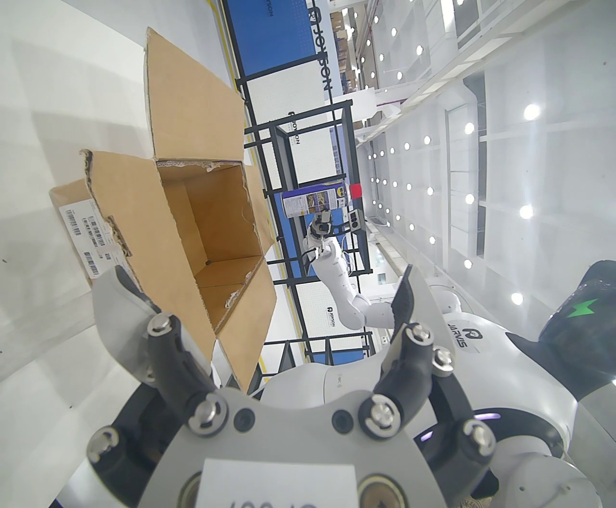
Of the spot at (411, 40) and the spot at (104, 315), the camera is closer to the spot at (104, 315).
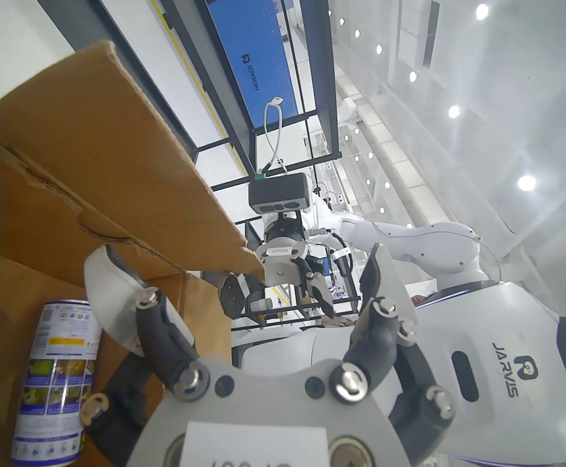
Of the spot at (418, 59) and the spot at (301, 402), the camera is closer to the spot at (301, 402).
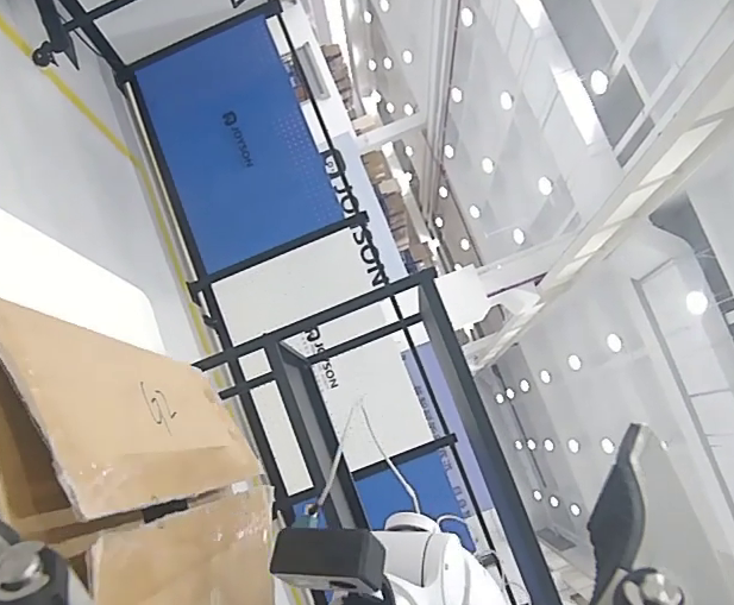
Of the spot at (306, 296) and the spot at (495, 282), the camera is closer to the spot at (306, 296).
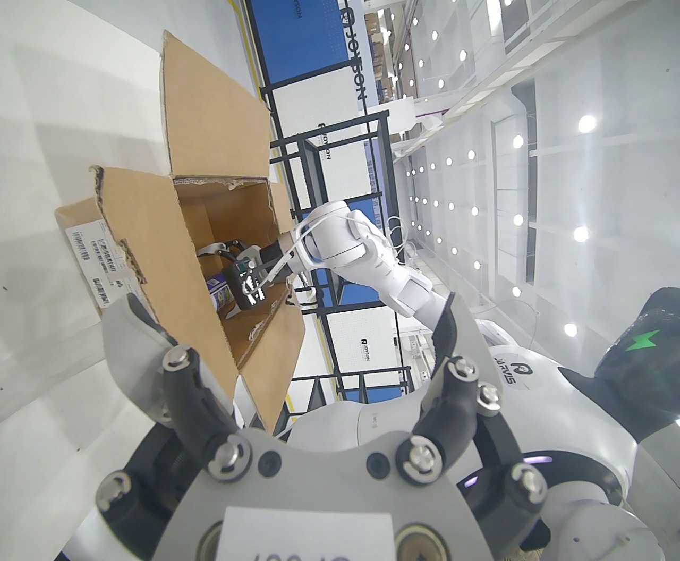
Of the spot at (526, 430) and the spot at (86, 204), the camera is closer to the spot at (86, 204).
